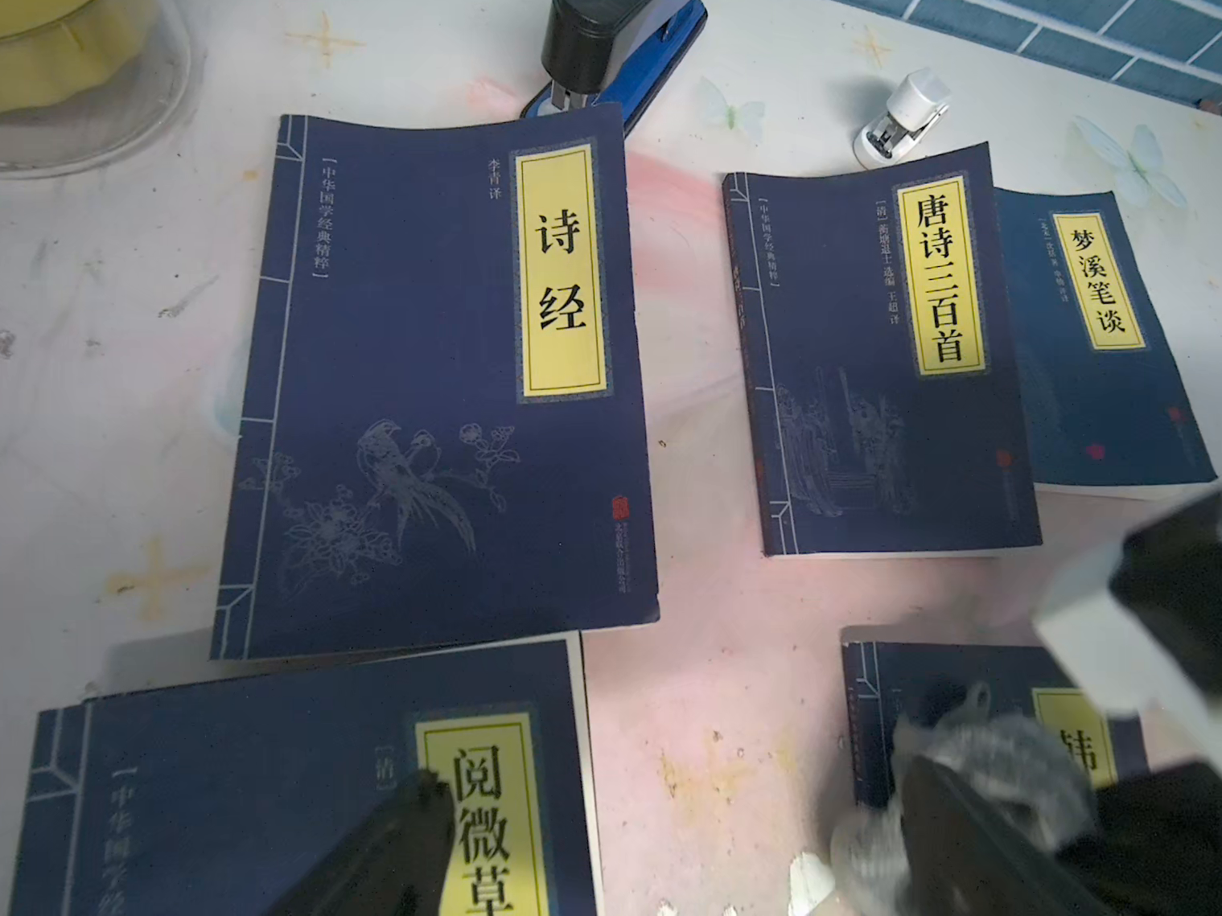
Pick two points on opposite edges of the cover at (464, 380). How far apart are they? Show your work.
Real size ≈ 12.5 cm
Opposite edges: (245, 388), (639, 375)
Size in pixels = sqrt((639 - 245)^2 + (388 - 375)^2) = 394 px
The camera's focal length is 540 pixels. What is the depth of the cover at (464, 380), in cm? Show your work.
Distance from the camera = focal length * real size / size in pixels = 540 * 12.5 / 394 = 17.1 cm
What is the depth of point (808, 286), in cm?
25.5
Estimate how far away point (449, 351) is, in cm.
19.0
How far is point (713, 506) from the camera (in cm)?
21.9
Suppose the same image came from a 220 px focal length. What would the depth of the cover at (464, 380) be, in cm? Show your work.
Distance from the camera = focal length * real size / size in pixels = 220 * 12.5 / 394 = 7.0 cm
